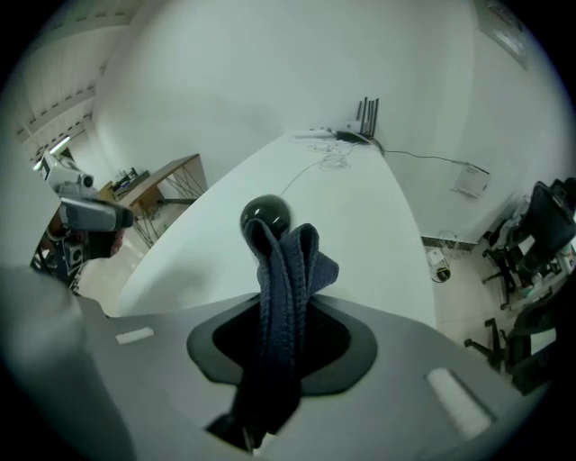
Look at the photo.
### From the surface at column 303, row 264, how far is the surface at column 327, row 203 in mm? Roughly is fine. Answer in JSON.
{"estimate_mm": 235}

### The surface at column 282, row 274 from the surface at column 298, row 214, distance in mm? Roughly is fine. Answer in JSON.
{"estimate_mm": 209}

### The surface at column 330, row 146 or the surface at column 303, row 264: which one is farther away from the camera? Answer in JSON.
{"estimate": "surface at column 330, row 146"}

